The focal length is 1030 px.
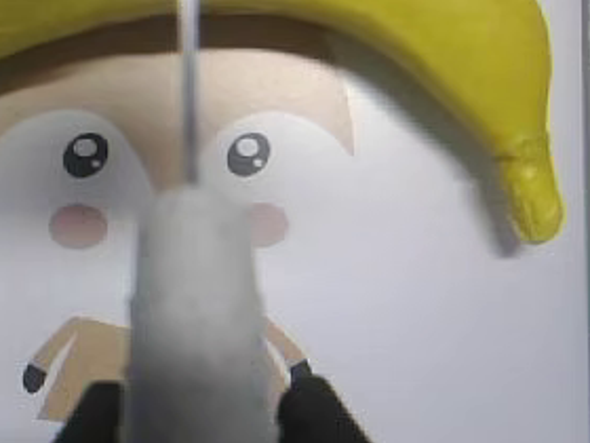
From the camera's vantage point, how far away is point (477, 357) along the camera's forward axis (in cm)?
24.7

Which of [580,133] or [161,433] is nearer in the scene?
[161,433]

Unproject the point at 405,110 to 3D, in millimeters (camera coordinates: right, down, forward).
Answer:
(26, -26, 246)

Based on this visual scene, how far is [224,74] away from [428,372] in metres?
0.085

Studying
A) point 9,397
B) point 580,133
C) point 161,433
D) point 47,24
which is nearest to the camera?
point 161,433

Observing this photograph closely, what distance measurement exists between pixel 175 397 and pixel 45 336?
137 millimetres

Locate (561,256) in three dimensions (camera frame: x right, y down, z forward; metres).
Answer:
(0.063, 0.008, 0.251)

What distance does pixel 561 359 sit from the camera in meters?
0.250

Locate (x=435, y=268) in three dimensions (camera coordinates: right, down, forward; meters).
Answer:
(0.033, 0.011, 0.246)

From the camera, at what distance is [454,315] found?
0.809 feet

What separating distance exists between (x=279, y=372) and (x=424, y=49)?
80 millimetres

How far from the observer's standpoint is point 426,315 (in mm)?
246

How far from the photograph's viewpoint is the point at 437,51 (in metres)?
0.221

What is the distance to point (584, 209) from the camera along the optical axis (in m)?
0.252

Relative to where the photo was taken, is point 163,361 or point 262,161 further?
point 262,161

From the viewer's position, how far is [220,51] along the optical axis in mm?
241

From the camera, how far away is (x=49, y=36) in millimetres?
215

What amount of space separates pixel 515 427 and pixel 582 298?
1.35 inches

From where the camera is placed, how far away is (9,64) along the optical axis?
0.234 m

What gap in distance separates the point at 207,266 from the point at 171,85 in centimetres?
12.9

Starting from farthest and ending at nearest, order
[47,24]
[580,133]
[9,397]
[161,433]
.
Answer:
1. [580,133]
2. [9,397]
3. [47,24]
4. [161,433]

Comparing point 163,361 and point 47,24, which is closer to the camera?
point 163,361
